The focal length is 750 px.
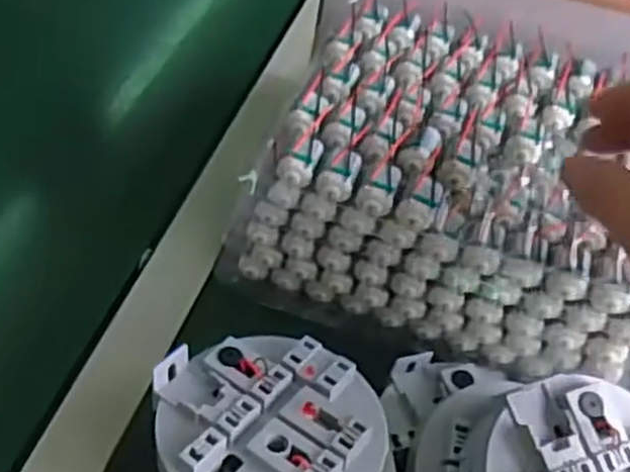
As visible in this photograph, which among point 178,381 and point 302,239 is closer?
point 178,381

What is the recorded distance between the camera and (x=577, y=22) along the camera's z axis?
50.3 centimetres

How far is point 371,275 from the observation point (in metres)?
0.438

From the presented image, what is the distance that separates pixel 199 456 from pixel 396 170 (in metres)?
0.184

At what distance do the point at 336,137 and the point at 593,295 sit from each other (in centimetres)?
15.7

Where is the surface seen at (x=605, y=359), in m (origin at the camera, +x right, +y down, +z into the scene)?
(0.155, 0.067, 0.421)

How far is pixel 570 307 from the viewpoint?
413 millimetres

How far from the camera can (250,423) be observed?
1.086 ft

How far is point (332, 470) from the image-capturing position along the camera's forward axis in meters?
0.316

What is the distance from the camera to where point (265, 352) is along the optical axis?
35.9 centimetres

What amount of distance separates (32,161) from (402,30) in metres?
0.896

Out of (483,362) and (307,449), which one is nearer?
(307,449)

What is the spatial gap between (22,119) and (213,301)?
890 mm

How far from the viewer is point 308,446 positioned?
322 millimetres

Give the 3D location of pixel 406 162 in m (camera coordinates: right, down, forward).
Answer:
(0.049, -0.040, 0.417)

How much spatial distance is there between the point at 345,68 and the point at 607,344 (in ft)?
0.698

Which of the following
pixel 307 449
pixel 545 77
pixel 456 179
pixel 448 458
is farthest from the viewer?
pixel 545 77

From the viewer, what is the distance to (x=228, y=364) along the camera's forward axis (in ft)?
1.165

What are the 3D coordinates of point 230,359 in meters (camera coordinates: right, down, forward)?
(-0.041, 0.059, 0.357)

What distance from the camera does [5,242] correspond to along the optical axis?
1182 millimetres

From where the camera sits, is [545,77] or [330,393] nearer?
[330,393]

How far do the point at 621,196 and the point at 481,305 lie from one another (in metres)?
0.116

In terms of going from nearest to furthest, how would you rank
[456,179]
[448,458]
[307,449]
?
[307,449]
[448,458]
[456,179]
